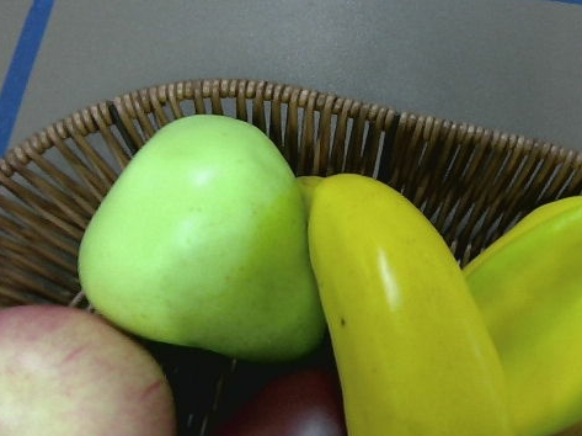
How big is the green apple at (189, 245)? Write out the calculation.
Real size ≈ 6.7 cm
Edge pixels: (79, 265), (306, 226)
Size in pixels = √((306 - 79)² + (265 - 226)²) = 230 px
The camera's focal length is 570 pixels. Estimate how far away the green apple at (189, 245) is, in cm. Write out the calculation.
Depth = focal length · real size / size in pixels = 570 · 6.7 / 230 = 16.6 cm
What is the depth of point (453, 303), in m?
0.139
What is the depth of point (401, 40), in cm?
26.1
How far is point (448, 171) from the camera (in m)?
0.215
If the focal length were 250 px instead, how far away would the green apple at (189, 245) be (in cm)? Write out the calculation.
Depth = focal length · real size / size in pixels = 250 · 6.7 / 230 = 7.3 cm
